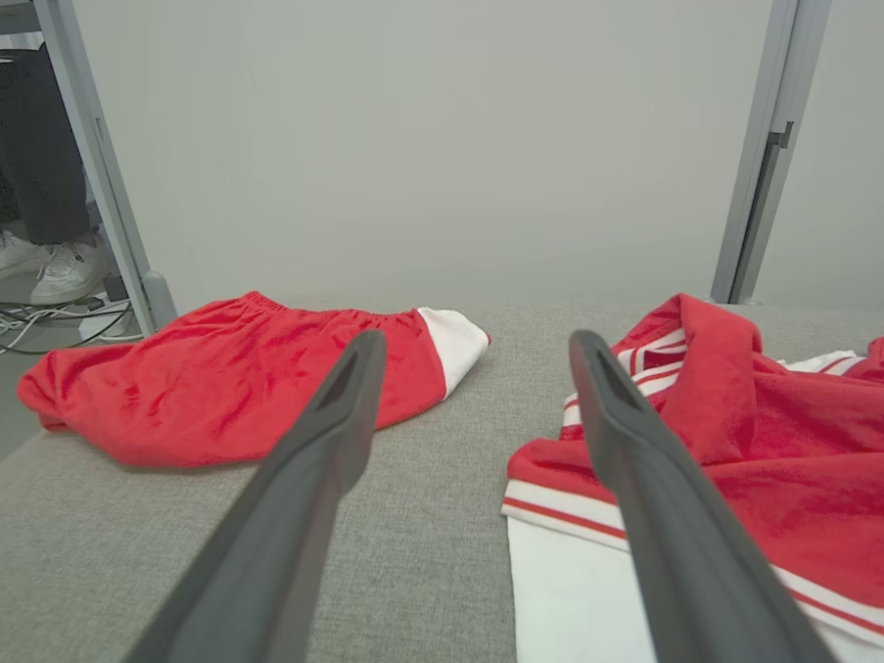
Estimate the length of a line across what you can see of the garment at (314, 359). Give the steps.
True size ≈ 29.4 cm
Endpoints: (48, 428), (469, 320)
Apparent size = √((469 - 48)² + (428 - 320)²) = 435 px
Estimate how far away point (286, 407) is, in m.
0.296
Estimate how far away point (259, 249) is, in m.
0.804
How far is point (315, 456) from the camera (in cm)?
7.2
